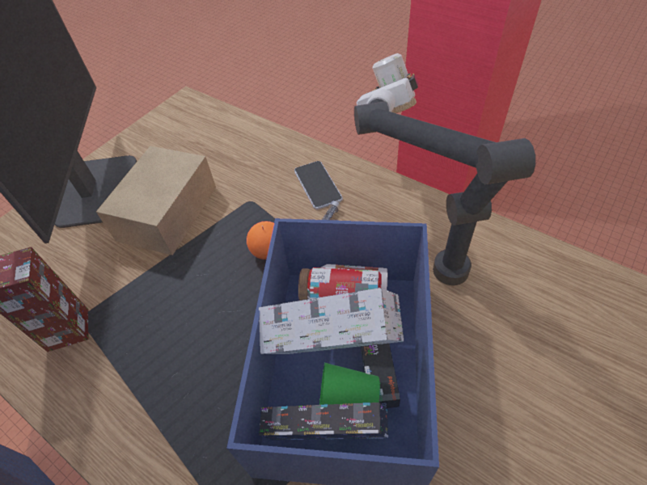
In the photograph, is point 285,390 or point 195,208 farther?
point 195,208

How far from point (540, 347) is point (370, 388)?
13.33 inches

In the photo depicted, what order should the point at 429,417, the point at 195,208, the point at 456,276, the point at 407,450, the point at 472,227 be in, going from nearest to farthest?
the point at 429,417 < the point at 407,450 < the point at 472,227 < the point at 456,276 < the point at 195,208

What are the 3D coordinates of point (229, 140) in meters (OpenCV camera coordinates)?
(-0.248, -0.269, 1.221)

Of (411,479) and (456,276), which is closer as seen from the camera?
(411,479)

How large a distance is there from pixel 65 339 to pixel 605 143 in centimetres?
242.4

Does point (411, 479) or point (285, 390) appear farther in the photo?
point (285, 390)

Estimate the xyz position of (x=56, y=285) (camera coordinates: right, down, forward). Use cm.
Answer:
(-46.7, 7.6, 81.0)

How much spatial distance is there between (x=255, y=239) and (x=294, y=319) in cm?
29.2

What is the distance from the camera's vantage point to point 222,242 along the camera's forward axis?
1005mm

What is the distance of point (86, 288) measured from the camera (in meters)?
0.954

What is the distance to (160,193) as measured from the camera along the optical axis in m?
0.968

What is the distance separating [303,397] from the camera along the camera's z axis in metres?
0.782

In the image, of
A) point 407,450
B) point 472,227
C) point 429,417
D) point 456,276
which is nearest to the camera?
point 429,417

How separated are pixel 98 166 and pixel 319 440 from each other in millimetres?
874

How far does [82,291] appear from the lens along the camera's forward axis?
95.1 cm

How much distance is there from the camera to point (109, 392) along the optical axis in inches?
32.06

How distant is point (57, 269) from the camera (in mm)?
989

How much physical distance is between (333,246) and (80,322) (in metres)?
0.493

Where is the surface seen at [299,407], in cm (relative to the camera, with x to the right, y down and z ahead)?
(-3.4, 23.4, 65.7)

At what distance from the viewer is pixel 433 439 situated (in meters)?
0.571

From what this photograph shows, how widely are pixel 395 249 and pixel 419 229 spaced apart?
69 millimetres

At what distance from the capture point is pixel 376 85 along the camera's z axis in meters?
2.685
